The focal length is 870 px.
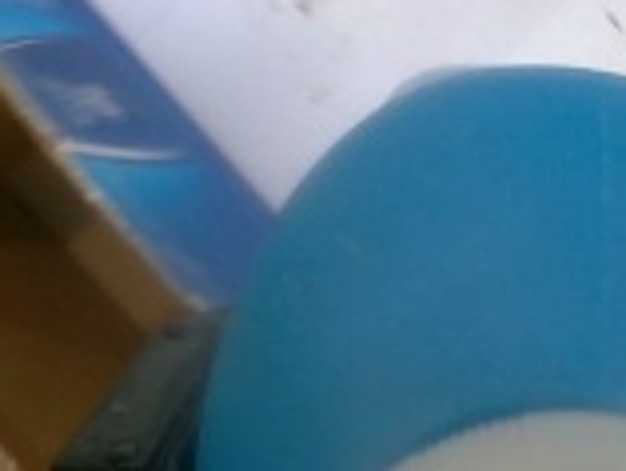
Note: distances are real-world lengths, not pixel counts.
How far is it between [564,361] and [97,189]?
0.226 metres

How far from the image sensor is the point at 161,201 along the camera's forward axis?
0.313m

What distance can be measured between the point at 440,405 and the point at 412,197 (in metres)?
0.019

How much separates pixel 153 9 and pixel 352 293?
0.380m

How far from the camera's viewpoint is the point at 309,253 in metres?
0.078

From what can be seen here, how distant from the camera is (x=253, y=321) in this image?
0.079m

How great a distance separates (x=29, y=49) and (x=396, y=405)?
0.895 ft

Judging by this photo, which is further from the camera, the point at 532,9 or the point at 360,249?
the point at 532,9

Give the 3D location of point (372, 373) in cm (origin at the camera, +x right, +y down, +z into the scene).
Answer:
(0.5, 1.1, 7.0)

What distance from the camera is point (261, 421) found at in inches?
2.97

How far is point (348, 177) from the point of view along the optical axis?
80 mm

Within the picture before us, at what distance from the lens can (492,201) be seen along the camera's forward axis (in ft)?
0.240

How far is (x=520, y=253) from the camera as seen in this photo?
2.77 inches

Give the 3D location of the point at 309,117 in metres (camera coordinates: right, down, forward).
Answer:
(-0.001, -0.056, 0.426)

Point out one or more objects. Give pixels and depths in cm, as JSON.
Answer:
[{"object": "bottle", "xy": [548, 329], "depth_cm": 6.7}]

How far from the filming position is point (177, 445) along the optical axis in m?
0.081

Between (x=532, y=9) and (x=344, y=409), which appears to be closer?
(x=344, y=409)
